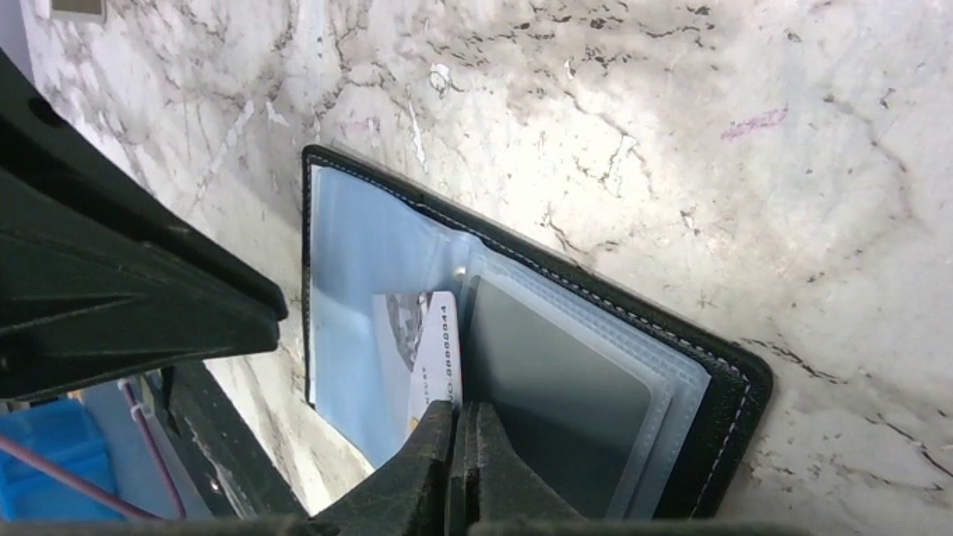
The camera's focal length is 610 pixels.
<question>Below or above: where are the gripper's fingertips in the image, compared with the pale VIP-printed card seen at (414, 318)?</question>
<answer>below</answer>
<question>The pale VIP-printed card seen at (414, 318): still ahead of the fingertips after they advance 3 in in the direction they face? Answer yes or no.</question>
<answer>no</answer>
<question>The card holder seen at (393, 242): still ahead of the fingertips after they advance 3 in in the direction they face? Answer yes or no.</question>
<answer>no</answer>
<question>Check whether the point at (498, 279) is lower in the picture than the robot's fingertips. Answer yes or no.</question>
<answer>no</answer>
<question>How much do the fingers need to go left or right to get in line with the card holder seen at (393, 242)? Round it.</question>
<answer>left by 2 cm</answer>
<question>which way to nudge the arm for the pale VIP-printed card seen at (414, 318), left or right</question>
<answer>left</answer>
